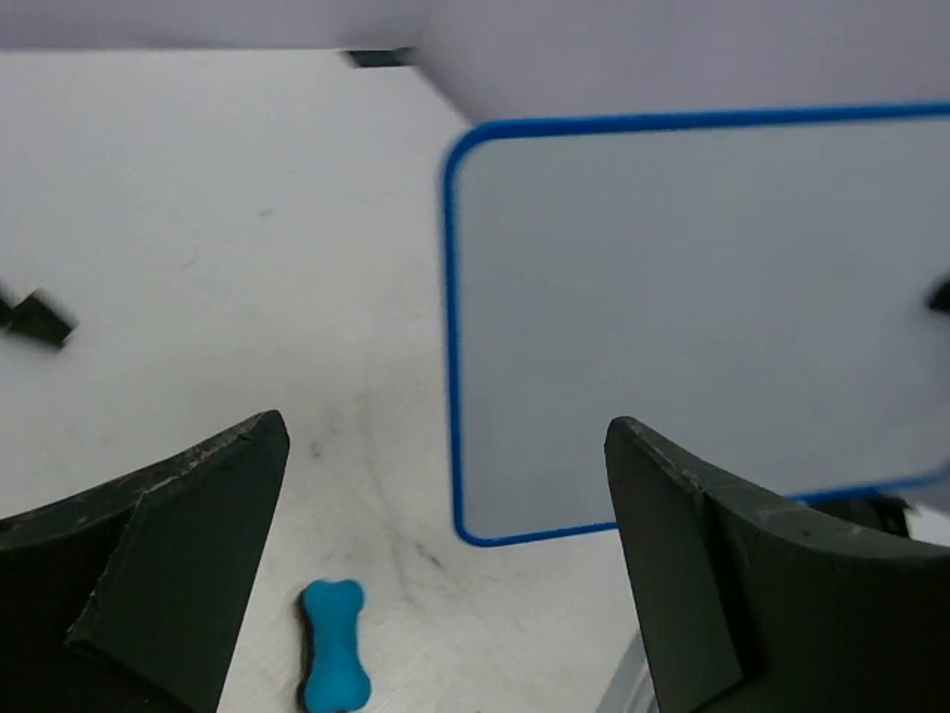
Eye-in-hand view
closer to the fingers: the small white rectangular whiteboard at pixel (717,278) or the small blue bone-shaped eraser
The small white rectangular whiteboard

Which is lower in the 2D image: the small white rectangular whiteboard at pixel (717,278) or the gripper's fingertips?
The gripper's fingertips

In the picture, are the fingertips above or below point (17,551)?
Above

